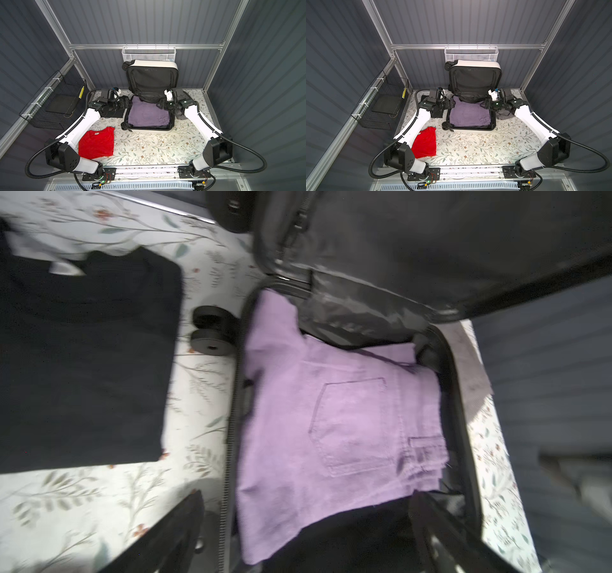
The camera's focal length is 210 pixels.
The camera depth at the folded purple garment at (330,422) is 30.7 centimetres.
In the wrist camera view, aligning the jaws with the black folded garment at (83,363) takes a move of 23.2 centimetres to the left and 0.4 centimetres up.
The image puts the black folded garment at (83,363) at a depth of 22.5 centimetres.
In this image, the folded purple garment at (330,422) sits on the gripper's right.
